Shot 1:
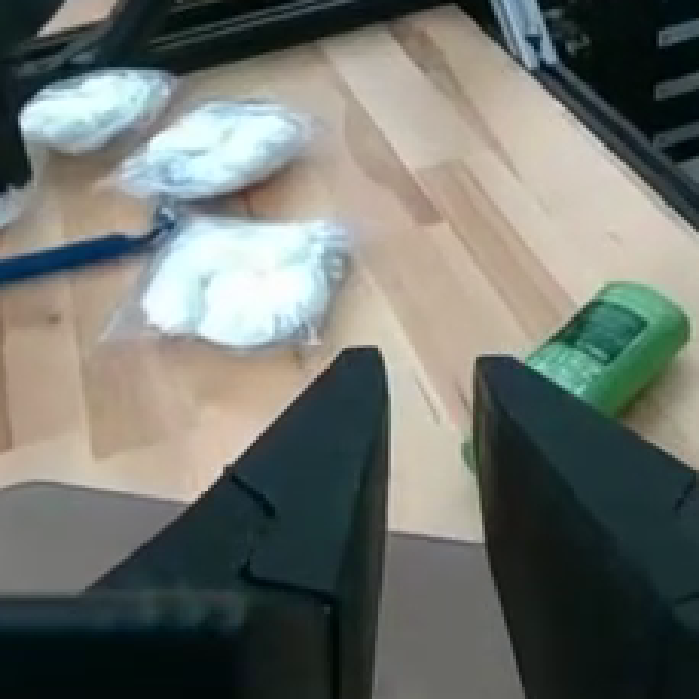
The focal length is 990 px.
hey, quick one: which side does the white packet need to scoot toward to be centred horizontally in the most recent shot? Right.
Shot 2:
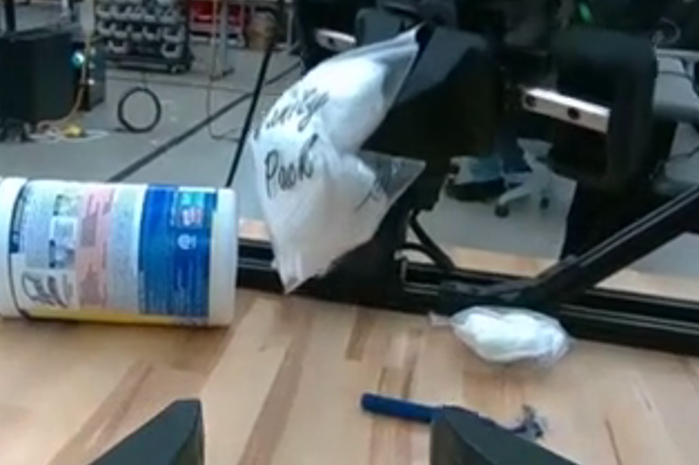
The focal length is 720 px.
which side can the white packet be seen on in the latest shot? Right.
